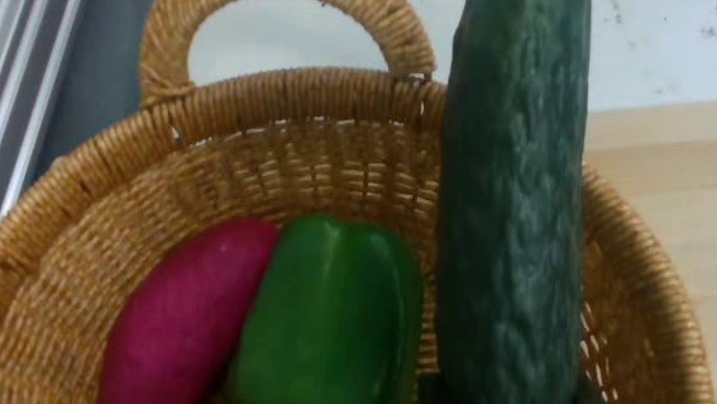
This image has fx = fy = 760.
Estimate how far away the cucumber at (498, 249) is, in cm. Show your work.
Physical size ≈ 3.0 cm
Opposite edges: (440, 248), (582, 252)
Size in the image = √((582 - 440)² + (252 - 248)²) = 142 px
Depth = focal length × physical size / size in the image = 760 × 3.0 / 142 = 16.1 cm
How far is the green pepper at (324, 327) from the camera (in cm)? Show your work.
Physical size ≈ 5.8 cm
Opposite edges: (250, 314), (418, 345)
Size in the image = √((418 - 250)² + (345 - 314)²) = 171 px
Depth = focal length × physical size / size in the image = 760 × 5.8 / 171 = 25.8 cm
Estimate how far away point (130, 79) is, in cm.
43.4
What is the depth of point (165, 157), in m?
0.297
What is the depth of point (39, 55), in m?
0.430
